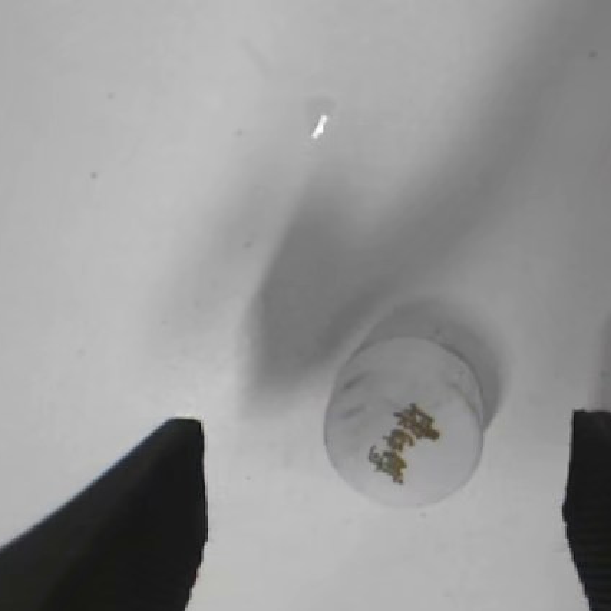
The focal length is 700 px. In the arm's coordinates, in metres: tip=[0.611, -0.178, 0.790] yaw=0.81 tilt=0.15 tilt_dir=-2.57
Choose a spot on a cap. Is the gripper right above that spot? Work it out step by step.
Cap: at (403, 420)
Going straight down, the gripper lands at: (391, 450)
Error right in the picture ≈ 0.002 m
Error up in the picture ≈ 0.006 m
Picture right, in the arm's axes = (cos(yaw), sin(yaw)) = (cos(0.81), sin(0.81)) = (0.689, 0.724)
Picture up, in the arm's axes = (-sin(yaw), cos(yaw)) = (-0.724, 0.689)
Move = error right × picture right + error up × picture up = 0.002 × (0.689, 0.724) + 0.006 × (-0.724, 0.689) = (-0.003, 0.006) m
Goal = tip + move = (0.611, -0.178) + (-0.003, 0.006) = (0.608, -0.172) m
Length of the move = √((-0.003)² + 0.006²) = 0.007 m
Lined up (within 0.02 m)? 0.007 < 0.02, so yes
